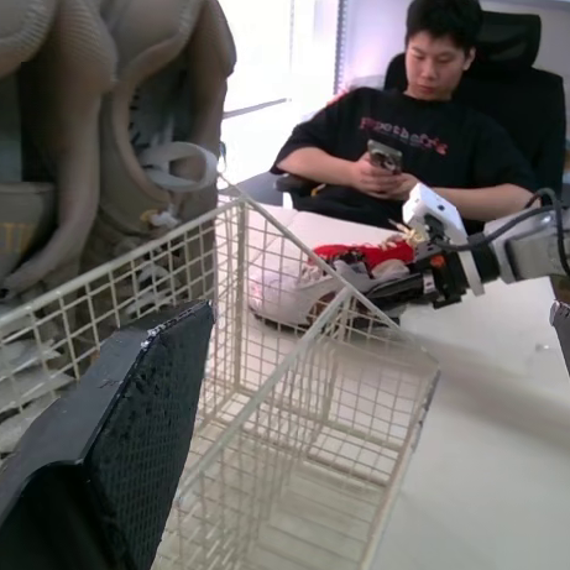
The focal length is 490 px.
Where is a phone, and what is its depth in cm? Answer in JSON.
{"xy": [385, 156], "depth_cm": 100.6}
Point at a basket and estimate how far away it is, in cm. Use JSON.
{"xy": [310, 414], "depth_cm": 36.9}
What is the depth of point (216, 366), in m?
0.386
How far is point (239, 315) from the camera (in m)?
0.350
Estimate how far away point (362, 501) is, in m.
0.335
